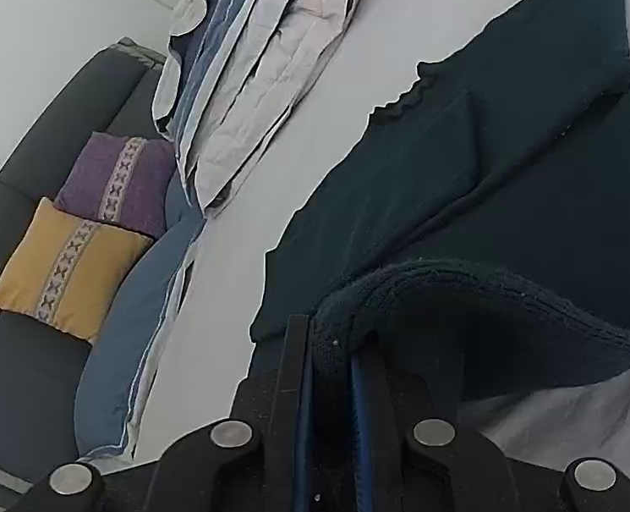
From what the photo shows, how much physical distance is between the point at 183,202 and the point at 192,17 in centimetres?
60.4

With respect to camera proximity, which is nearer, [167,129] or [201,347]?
[201,347]

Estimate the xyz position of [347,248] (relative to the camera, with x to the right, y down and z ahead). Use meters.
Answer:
(0.032, -0.007, 0.512)

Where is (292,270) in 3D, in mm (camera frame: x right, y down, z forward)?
(-27, 17, 628)

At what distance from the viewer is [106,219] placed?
5.557ft

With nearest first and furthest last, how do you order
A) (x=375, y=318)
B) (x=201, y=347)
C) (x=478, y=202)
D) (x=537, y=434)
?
(x=375, y=318), (x=537, y=434), (x=478, y=202), (x=201, y=347)

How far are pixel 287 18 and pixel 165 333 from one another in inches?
30.08

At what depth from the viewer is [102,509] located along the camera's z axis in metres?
0.07

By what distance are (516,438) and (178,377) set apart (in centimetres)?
79.7

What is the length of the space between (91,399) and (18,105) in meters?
1.53

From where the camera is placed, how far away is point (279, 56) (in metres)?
1.04

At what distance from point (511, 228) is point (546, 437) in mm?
136

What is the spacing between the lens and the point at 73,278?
151.8 cm

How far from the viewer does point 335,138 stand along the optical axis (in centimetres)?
75.3

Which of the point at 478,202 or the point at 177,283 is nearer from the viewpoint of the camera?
the point at 478,202

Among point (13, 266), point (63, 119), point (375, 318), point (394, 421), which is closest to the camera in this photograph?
point (394, 421)

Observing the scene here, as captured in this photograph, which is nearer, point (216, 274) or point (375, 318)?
point (375, 318)

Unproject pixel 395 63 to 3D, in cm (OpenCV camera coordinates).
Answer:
(10.6, -25.4, 66.3)

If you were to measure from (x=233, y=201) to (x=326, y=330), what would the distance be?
1.11 m

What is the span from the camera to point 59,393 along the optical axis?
4.889 ft

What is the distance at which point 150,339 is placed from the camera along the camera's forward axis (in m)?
1.23

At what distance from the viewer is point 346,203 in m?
0.57

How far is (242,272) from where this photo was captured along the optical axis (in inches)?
34.17
